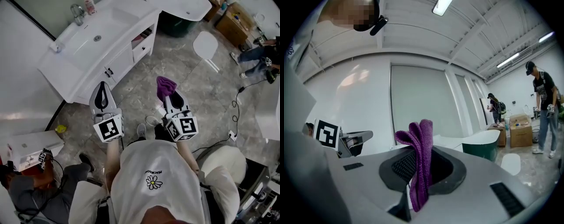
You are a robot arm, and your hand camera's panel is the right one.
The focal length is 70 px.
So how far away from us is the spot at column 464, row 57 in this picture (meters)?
About 1.670 m.
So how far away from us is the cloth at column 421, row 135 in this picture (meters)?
About 0.091 m.
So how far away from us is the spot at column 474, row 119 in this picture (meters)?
About 1.891 m.
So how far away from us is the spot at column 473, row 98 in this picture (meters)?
About 2.102 m.
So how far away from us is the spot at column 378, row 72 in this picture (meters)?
About 1.004 m.
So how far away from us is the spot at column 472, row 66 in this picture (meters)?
About 2.067 m.
